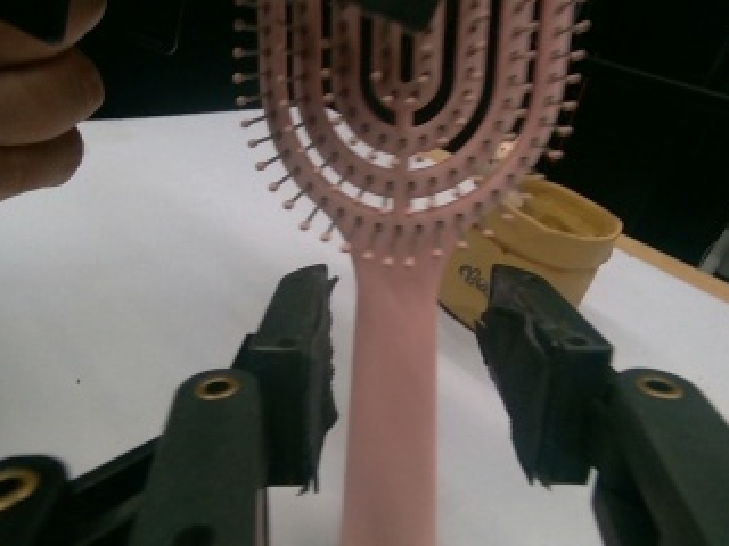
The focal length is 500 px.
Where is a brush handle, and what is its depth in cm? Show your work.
Location: (390, 460)
Opposite edges: (352, 400), (434, 402)
Size in pixels = sqrt((434 - 352)**2 + (402 - 400)**2) = 82 px
Real size ~ 2.1 cm
Distance = focal length * real size / size in pixels = 500 * 2.1 / 82 = 12.8 cm
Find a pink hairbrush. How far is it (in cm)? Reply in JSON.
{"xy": [370, 96], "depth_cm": 11.6}
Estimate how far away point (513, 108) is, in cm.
10.9
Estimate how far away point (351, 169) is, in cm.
12.2
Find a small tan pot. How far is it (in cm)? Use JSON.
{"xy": [541, 230], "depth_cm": 23.8}
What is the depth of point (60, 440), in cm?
18.0
